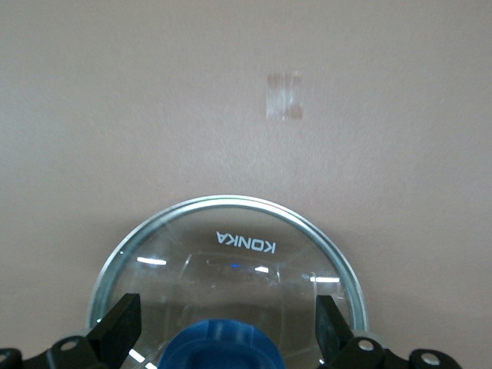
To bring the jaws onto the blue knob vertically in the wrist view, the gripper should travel 8 millimeters down.
